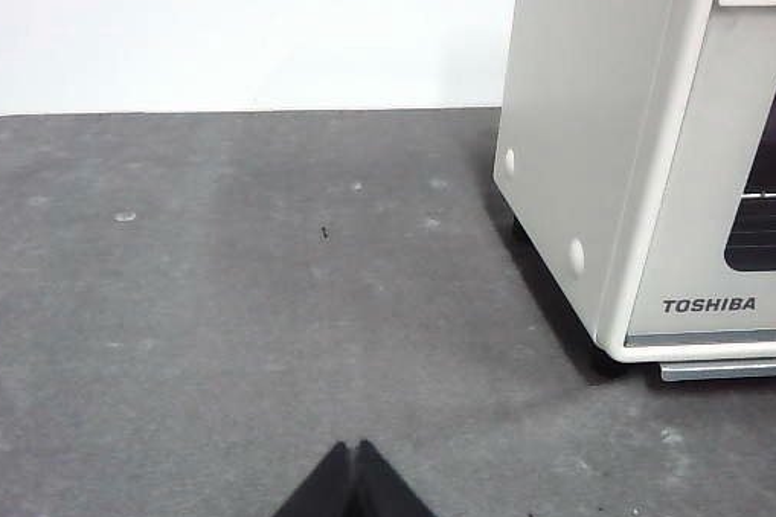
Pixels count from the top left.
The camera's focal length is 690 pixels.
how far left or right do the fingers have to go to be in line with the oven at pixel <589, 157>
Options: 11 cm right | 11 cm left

11 cm right

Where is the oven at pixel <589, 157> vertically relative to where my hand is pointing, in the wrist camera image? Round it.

2 cm up

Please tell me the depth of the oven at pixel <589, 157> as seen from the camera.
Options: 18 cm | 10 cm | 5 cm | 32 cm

32 cm

